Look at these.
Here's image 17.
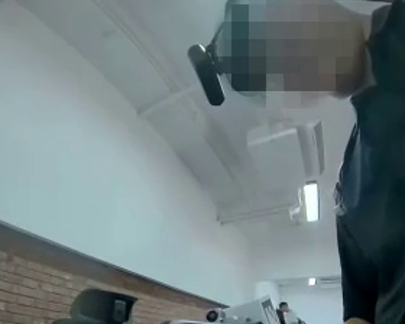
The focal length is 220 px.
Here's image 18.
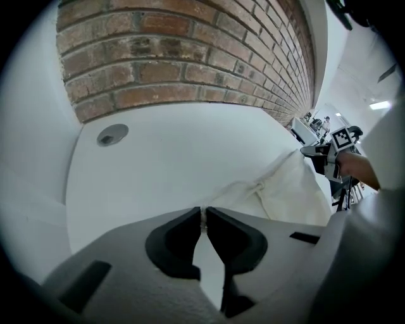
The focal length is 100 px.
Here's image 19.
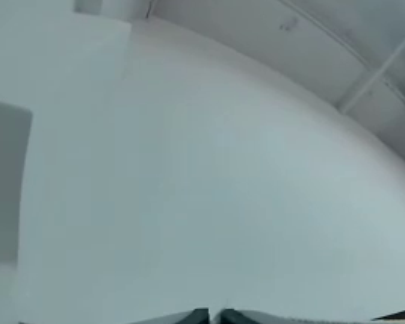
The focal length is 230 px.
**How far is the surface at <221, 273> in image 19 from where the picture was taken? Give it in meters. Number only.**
0.44

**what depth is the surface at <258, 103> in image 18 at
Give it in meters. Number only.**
0.47

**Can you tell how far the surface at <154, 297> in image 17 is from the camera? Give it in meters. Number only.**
1.83

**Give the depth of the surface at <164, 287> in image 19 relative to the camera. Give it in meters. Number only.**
0.38

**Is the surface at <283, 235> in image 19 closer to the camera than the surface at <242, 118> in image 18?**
no

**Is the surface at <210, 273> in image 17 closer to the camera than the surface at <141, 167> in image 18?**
no

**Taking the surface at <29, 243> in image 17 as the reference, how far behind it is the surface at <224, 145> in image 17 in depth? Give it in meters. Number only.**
1.94

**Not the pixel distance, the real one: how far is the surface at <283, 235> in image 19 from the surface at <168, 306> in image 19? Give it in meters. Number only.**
0.38

